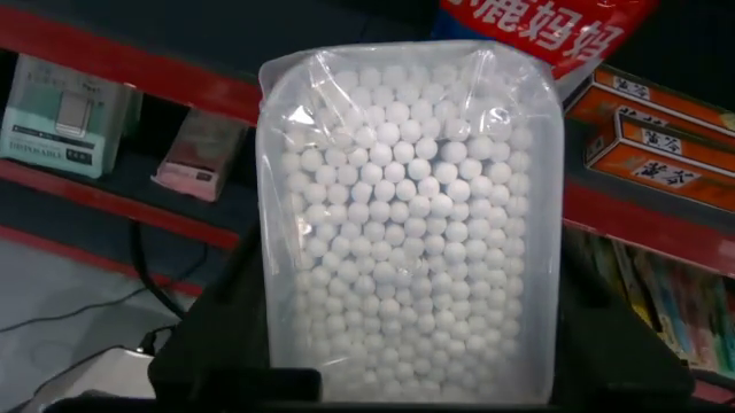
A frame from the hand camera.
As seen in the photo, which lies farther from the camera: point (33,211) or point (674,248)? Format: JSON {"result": "point (33,211)"}
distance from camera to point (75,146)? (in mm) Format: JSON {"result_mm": 694}
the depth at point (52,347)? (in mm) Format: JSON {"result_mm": 1062}
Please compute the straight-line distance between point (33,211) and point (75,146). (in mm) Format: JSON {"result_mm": 562}
